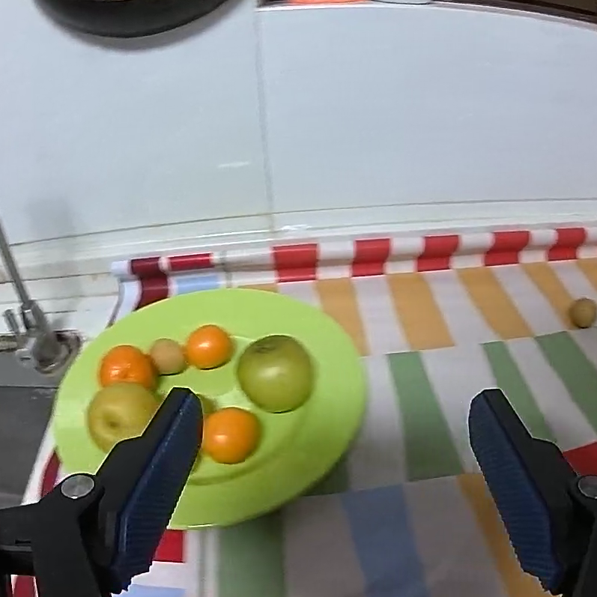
Prompt: To bring the small tan fruit at (166, 355) to the green plate at (333, 426), is the motion to the right or to the left in the image?
Response: Right.

Prompt: Taking the yellowish pear at (120, 418) as the reference point, is the green plate at (333, 426) to the right or to the left in the picture?
Response: Right.

Prompt: Is the green plate at (333, 426) to the right of the orange at (230, 434) or to the left of it, in the image?
Response: Right.

Prompt: For the green apple at (275, 373) to end up at the small tan fruit at (166, 355), does it shift right or left?
Response: Left.

Prompt: Is a finger opening of 9cm wide enough for the green apple at (275, 373)? (Y/N)
Response: Y.

